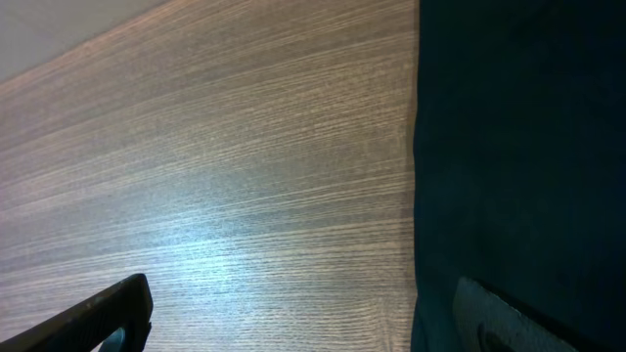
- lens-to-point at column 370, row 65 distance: 214 millimetres
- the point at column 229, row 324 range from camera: 213 millimetres
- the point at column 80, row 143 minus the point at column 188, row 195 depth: 60 millimetres
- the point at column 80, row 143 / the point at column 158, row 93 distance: 102 millimetres
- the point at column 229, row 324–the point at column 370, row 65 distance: 199 millimetres
